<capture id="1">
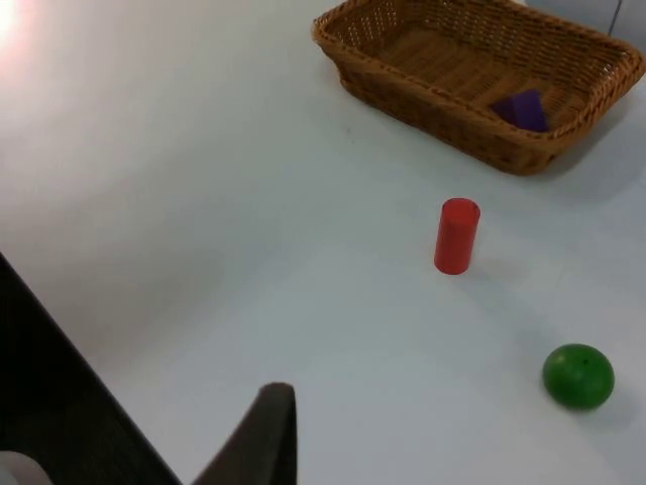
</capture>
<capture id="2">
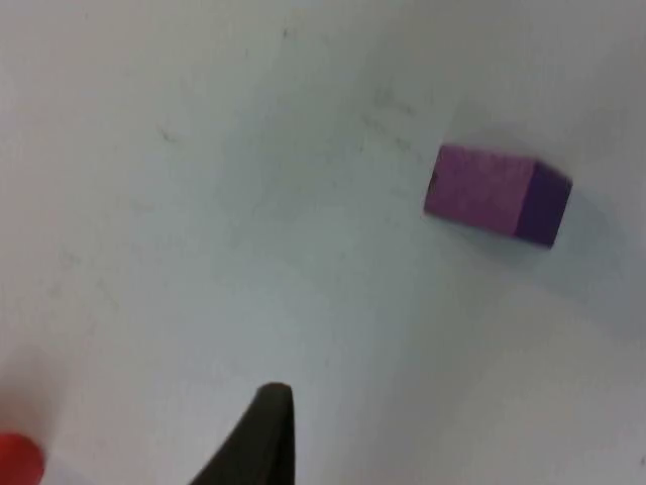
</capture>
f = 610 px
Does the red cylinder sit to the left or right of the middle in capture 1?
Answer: right
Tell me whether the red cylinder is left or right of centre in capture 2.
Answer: left
